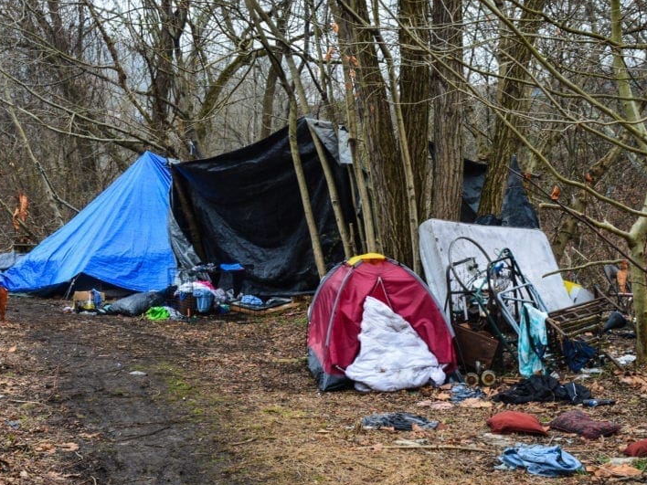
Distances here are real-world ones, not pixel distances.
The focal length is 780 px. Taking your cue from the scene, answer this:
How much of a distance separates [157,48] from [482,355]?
25.8ft

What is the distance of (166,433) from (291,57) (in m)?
5.84

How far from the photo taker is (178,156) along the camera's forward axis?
13846mm

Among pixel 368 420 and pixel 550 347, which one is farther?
pixel 550 347

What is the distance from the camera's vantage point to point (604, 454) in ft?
16.6

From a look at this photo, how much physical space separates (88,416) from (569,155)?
10.6 m

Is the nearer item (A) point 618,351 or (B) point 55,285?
(A) point 618,351

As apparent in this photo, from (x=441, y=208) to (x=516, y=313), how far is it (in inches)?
74.9

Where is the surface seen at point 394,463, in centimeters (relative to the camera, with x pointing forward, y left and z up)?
(490, -44, -138)

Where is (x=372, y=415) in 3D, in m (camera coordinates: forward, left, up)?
(6.06, -0.37, -1.34)

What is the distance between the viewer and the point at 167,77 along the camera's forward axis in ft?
46.3

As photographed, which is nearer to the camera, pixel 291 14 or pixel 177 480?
pixel 177 480

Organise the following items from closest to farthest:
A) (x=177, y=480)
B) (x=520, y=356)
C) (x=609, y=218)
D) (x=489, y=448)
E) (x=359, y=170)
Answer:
(x=177, y=480) < (x=489, y=448) < (x=520, y=356) < (x=359, y=170) < (x=609, y=218)

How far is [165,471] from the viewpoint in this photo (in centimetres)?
458

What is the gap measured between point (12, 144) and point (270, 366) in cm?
1311

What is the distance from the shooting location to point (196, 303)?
1099 cm

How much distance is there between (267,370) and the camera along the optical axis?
7.75m

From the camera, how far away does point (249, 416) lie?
596 cm

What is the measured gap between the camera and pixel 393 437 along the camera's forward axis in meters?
5.47

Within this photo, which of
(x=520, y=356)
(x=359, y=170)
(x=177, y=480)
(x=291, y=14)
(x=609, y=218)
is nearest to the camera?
(x=177, y=480)

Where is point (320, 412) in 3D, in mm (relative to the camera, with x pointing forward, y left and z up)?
(6218, 29, -1359)

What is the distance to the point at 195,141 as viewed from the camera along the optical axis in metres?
14.4

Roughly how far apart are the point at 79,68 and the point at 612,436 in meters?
11.7
